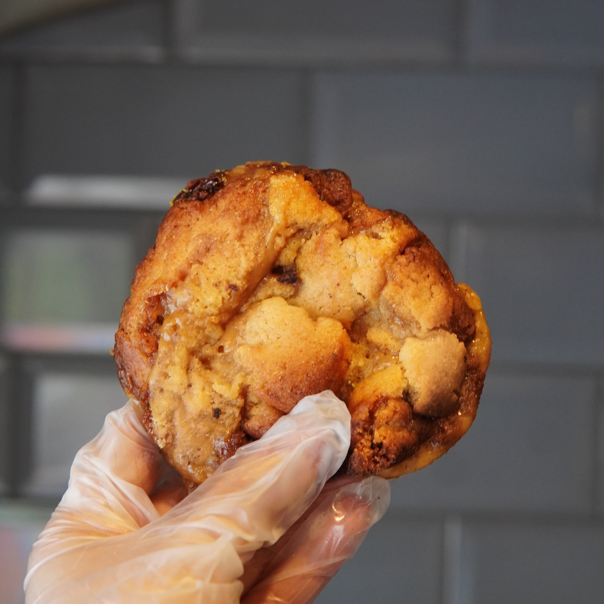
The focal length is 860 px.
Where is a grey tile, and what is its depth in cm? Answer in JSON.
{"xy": [161, 118], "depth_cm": 60.2}
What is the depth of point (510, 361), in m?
0.599
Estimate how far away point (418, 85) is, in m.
0.599
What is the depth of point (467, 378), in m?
0.373
